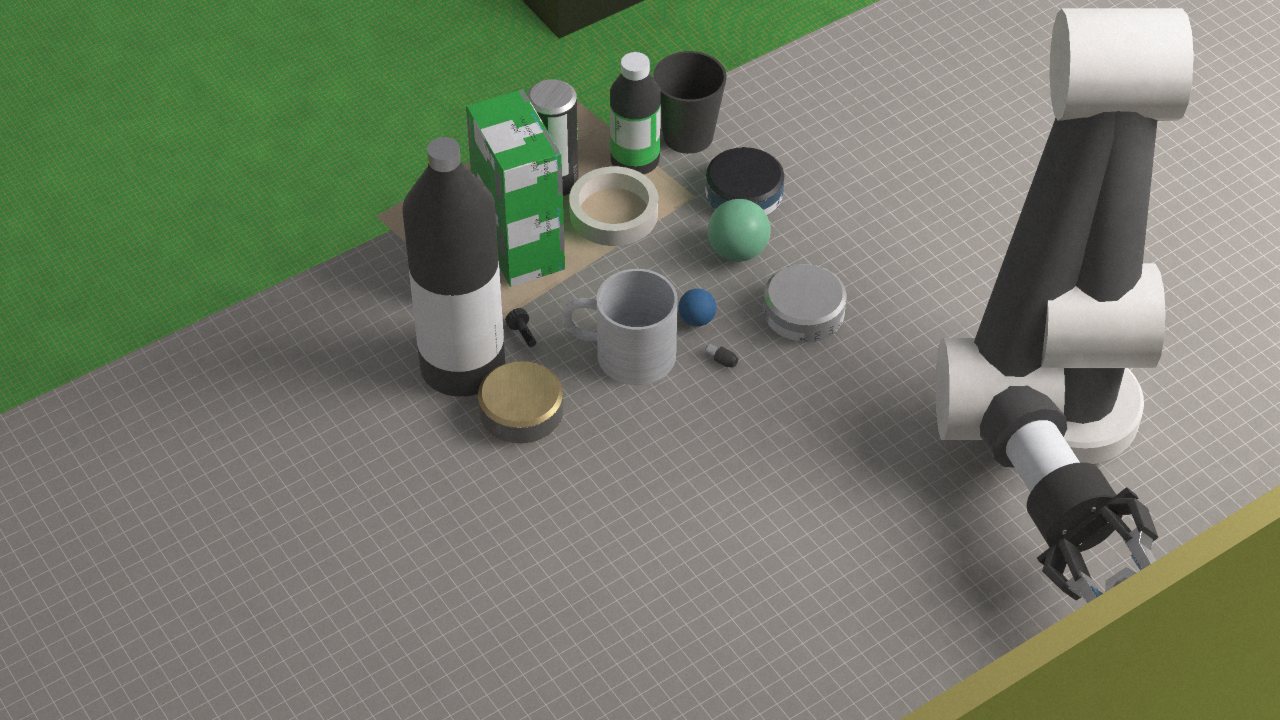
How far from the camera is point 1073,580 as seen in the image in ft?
6.762

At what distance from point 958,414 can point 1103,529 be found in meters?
0.176

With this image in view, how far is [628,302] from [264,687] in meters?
0.551

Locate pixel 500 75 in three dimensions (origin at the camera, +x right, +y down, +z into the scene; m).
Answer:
(-0.227, -0.464, 3.704)

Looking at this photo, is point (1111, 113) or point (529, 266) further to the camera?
point (529, 266)

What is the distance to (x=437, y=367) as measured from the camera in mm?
2283

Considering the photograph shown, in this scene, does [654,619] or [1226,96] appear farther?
[1226,96]

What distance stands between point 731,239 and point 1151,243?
1.509 ft

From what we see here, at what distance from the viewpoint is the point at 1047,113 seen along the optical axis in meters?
2.578

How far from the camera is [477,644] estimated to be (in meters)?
2.121

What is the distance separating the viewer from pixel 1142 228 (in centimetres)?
211.9

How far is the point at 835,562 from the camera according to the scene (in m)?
2.182

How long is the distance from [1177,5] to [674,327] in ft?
2.700

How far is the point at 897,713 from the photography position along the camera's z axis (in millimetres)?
2075

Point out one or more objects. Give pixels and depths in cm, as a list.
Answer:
- plug (722,355): 232.7 cm
- can (745,178): 246.2 cm

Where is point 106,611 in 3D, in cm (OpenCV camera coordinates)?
(-50.3, 23.7, 214.3)

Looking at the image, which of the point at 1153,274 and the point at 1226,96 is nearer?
the point at 1153,274

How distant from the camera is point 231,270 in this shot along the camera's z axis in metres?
3.429
